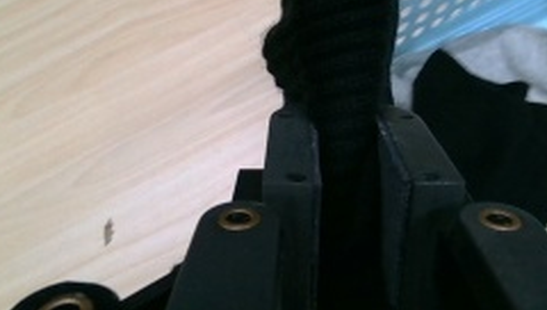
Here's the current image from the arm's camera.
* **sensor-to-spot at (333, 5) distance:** 0.099 m
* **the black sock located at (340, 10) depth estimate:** 0.100 m
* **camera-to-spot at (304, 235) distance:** 0.087 m
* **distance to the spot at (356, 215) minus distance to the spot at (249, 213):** 0.030 m
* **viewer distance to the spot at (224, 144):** 0.329 m
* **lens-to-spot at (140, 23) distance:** 0.364 m
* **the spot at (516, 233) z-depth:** 0.071 m
